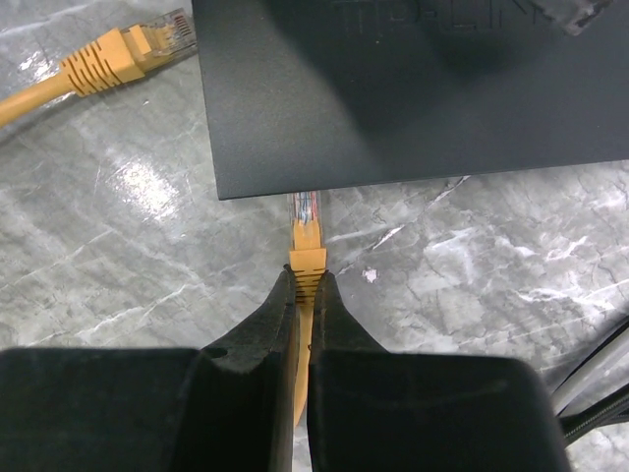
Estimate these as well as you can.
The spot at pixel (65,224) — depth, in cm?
13.9
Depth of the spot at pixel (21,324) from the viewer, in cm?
14.5
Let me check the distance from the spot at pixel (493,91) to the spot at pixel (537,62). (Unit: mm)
16
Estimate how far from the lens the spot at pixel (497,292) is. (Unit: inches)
6.4
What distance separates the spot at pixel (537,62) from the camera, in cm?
12.0
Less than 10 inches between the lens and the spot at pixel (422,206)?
Yes.
